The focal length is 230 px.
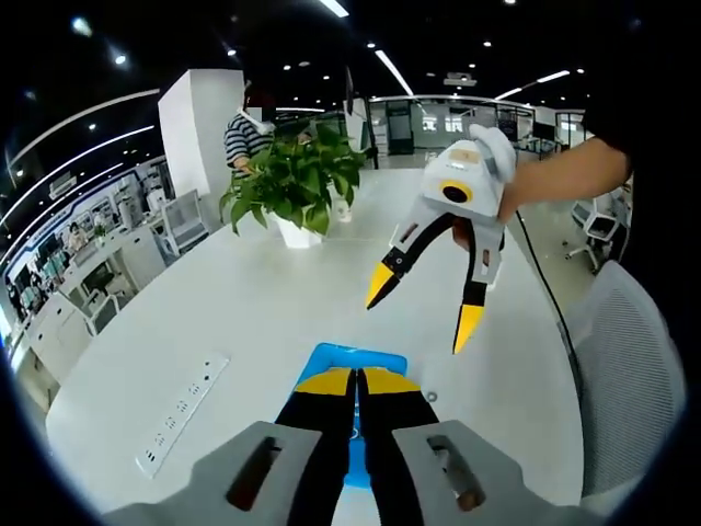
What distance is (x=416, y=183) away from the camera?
1.189 m

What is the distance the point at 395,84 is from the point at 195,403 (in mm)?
6194

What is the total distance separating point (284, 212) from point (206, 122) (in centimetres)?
294.1

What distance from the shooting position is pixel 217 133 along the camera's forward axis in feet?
7.612

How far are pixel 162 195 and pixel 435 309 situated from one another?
3495 mm

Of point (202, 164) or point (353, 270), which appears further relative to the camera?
point (202, 164)

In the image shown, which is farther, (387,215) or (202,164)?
(202,164)

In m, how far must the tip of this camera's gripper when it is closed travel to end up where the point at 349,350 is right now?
0.179

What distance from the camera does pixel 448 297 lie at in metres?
0.416

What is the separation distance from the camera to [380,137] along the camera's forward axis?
5557mm

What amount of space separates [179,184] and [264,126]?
2.556 meters

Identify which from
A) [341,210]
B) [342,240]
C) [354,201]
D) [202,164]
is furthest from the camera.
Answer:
[202,164]

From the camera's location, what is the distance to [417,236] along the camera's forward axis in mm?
229

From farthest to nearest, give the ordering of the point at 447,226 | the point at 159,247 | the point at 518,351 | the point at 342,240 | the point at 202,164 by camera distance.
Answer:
the point at 202,164 > the point at 159,247 > the point at 342,240 > the point at 518,351 > the point at 447,226

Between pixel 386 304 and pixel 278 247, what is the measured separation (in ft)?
1.379

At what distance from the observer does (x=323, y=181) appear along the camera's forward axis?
514 millimetres

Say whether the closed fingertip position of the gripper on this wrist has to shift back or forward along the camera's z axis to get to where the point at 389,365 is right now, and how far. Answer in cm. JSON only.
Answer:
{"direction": "forward", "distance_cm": 15.6}

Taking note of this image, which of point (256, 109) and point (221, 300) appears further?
point (256, 109)

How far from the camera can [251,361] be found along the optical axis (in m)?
0.338

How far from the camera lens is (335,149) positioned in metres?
0.536

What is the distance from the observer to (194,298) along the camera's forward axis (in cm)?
50.6

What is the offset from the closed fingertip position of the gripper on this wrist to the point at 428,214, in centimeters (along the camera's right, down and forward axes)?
(7.3, -11.0, 11.3)

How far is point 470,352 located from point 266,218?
0.930 m

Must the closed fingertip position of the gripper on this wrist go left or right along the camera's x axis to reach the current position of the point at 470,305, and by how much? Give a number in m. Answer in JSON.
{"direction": "right", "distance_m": 0.102}

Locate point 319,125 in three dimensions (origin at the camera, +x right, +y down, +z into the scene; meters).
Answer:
(-0.090, -0.347, 0.503)

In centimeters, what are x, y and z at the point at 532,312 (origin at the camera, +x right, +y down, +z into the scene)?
(33.5, 9.3, 33.5)

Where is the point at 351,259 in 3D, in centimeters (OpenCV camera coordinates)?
(-1.1, -1.2, 58.0)
